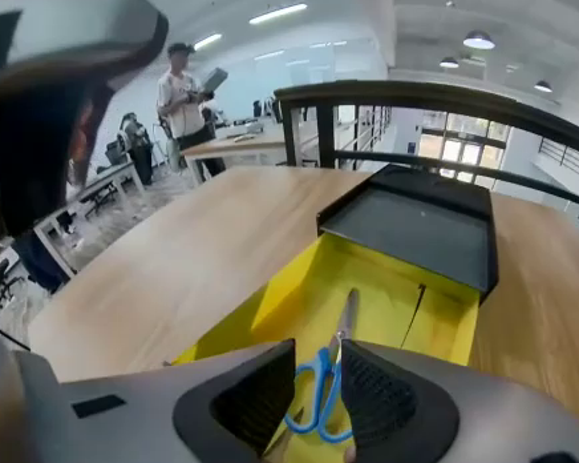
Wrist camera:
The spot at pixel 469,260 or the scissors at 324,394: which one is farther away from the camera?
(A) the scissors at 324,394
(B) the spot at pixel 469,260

B

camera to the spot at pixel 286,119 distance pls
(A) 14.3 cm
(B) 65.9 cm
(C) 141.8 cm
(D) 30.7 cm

B

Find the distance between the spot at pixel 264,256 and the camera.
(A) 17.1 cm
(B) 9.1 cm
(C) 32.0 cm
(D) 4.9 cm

C

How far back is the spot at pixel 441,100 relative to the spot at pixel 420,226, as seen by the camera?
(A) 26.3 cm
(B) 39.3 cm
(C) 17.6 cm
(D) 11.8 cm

C

